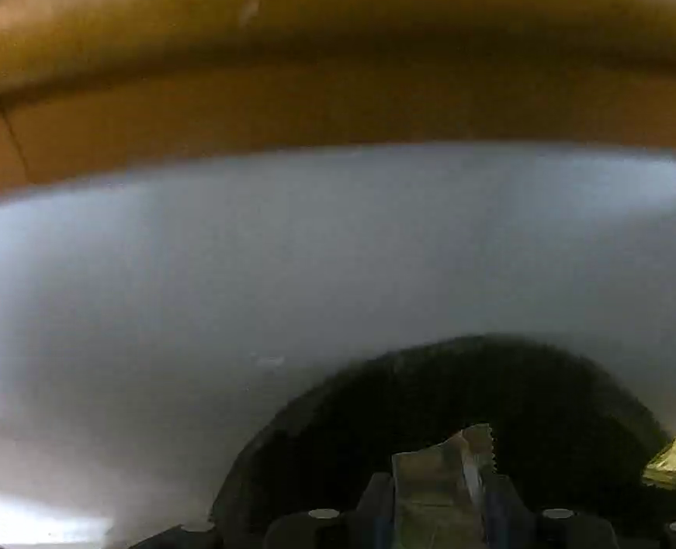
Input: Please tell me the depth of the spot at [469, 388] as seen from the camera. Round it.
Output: It's 0.30 meters away.
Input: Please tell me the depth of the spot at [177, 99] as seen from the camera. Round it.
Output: It's 0.13 meters away.
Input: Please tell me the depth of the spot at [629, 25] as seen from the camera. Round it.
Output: It's 0.11 meters away.
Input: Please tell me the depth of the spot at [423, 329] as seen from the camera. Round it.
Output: It's 0.29 meters away.
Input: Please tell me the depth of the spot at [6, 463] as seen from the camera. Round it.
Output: It's 0.36 meters away.
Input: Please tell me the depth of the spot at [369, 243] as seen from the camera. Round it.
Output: It's 0.23 meters away.
